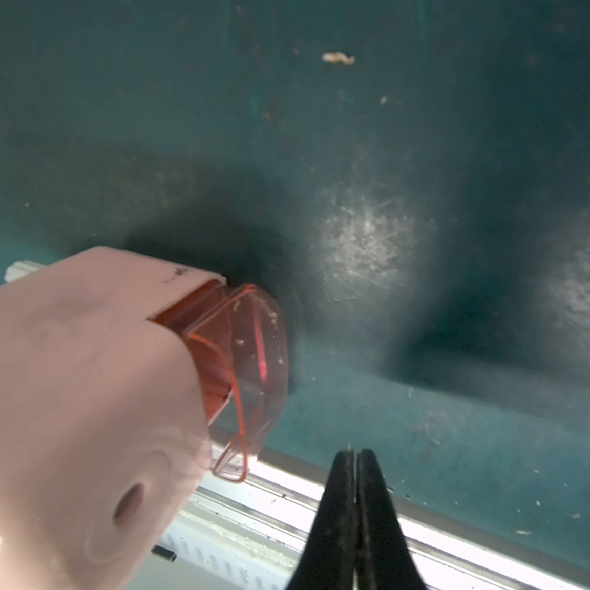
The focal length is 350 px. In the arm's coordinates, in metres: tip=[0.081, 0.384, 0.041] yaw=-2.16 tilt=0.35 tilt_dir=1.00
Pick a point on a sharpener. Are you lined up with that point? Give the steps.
Sharpener: at (21, 400)
Where the gripper would land: (373, 395)
Offset right in the image ≈ -0.056 m
Offset up in the image ≈ 0.037 m
Image right, in the arm's axes = (cos(yaw), sin(yaw)) = (cos(-2.16), sin(-2.16)) = (-0.556, -0.831)
Image up, in the arm's axes = (-sin(yaw), cos(yaw)) = (0.831, -0.556)
Move = offset right × image right + offset up × image up = -0.056 × (-0.556, -0.831) + 0.037 × (0.831, -0.556) = (0.062, 0.026) m
New position = tip + move = (0.081, 0.384) + (0.062, 0.026) = (0.143, 0.410) m
Length of the move = √(0.062² + 0.026²) = 0.067 m
Lined up (within 0.02 m)? 0.067 ≥ 0.02, so no
